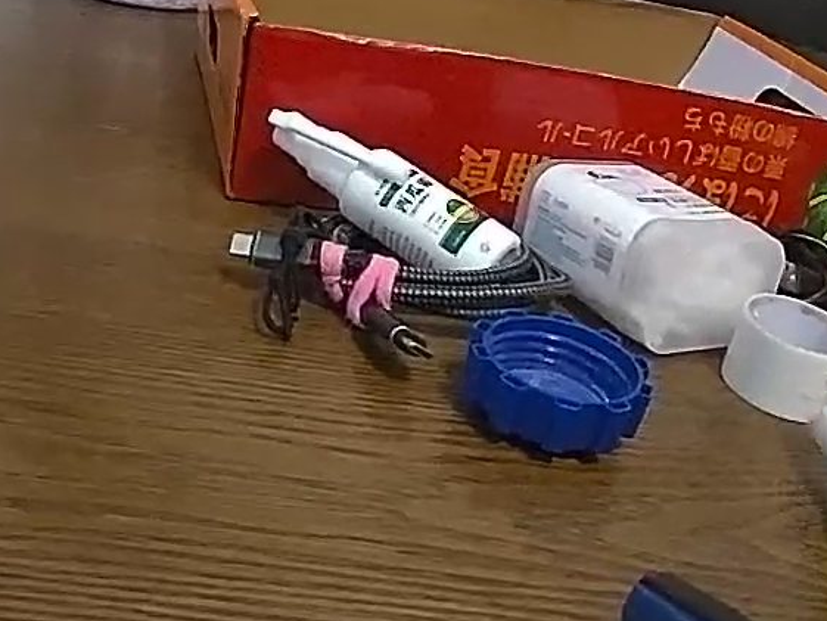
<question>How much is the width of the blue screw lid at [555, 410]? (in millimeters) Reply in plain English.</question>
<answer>The physical width of the blue screw lid at [555, 410] comes out to 51 millimeters.</answer>
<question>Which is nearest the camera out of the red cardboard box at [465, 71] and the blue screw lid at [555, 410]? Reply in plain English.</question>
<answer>Measured from the camera, the closer of the red cardboard box at [465, 71] and the blue screw lid at [555, 410] is the blue screw lid.</answer>
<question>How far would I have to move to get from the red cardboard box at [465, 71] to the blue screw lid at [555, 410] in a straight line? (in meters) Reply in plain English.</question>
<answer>The 3D distance between the red cardboard box at [465, 71] and the blue screw lid at [555, 410] comes to 0.167 meters.</answer>
